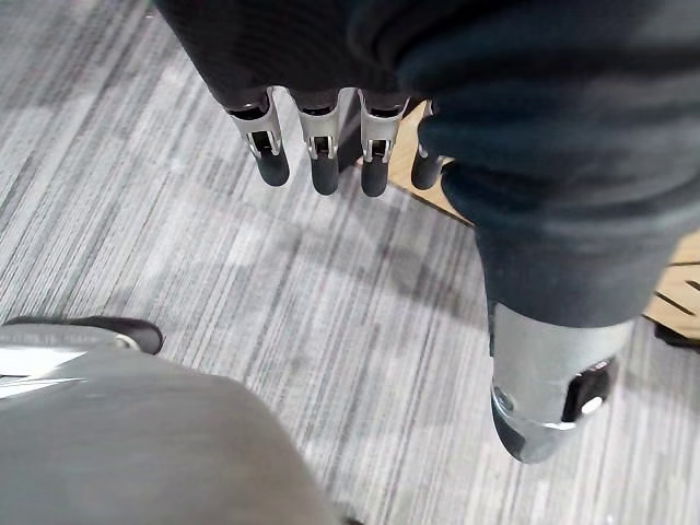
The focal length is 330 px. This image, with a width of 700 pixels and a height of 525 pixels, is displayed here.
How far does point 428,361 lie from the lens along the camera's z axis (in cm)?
71.5

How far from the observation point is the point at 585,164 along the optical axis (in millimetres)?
51

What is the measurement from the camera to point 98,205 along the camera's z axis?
20.32 inches

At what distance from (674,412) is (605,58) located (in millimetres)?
1351

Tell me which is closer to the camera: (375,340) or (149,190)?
(149,190)

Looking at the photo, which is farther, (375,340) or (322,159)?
(375,340)

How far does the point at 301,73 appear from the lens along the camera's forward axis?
0.08 meters

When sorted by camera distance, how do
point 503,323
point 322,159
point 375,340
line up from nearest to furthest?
point 503,323 → point 322,159 → point 375,340

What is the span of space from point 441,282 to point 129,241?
59.5cm

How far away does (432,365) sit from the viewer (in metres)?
0.72

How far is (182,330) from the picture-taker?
546mm

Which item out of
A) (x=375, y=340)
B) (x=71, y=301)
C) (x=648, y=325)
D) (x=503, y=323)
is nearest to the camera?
(x=503, y=323)

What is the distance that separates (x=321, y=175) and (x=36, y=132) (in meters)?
0.57

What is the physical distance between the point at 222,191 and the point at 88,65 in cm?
27.4

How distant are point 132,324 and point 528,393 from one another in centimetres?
58.3

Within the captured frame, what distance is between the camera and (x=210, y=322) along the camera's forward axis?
563 mm

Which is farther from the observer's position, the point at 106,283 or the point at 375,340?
the point at 375,340

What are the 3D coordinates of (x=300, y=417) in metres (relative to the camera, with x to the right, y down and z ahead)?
(-0.108, 0.264, 0.604)

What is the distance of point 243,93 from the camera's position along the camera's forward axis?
0.10 metres

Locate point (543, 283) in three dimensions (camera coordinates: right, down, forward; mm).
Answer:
(39, 2, 70)

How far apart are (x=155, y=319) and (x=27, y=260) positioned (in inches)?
7.35

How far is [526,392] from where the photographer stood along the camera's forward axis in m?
0.10

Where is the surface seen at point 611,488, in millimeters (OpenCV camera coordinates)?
(656, 562, 858)
